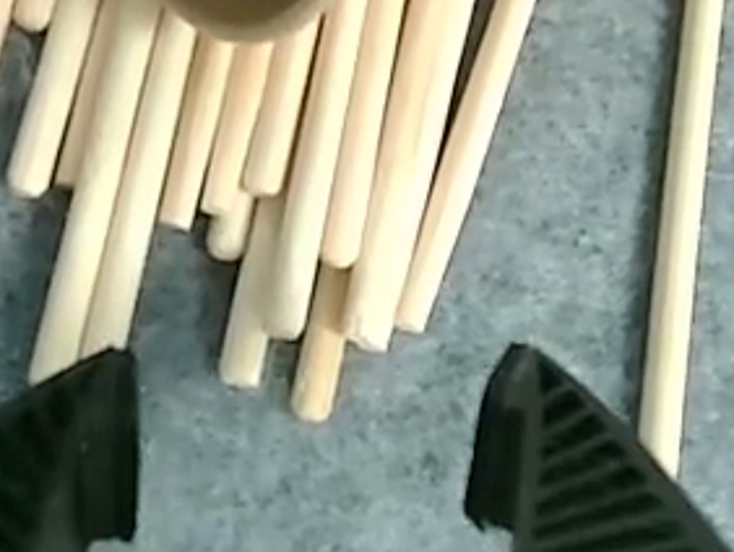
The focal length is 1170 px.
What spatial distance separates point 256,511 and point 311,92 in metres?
0.06

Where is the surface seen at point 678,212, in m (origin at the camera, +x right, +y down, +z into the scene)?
(0.047, -0.010, 0.189)

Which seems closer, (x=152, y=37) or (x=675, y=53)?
(x=152, y=37)

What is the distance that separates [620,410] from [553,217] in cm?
3.0

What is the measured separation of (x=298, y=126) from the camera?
0.17 m

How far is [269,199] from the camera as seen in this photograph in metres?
0.16

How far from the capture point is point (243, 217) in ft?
0.53

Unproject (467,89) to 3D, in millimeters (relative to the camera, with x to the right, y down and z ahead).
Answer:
(15, -28, 180)

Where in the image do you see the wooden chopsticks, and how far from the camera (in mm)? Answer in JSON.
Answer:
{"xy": [209, 141], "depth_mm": 159}

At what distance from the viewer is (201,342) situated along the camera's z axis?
0.16m

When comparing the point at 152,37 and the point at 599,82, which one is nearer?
the point at 152,37

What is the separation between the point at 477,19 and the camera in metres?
0.18

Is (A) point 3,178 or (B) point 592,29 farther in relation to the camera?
(B) point 592,29

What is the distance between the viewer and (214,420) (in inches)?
6.32

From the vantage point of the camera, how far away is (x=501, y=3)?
184 millimetres

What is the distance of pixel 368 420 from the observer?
16.9cm

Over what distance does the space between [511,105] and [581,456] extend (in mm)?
84
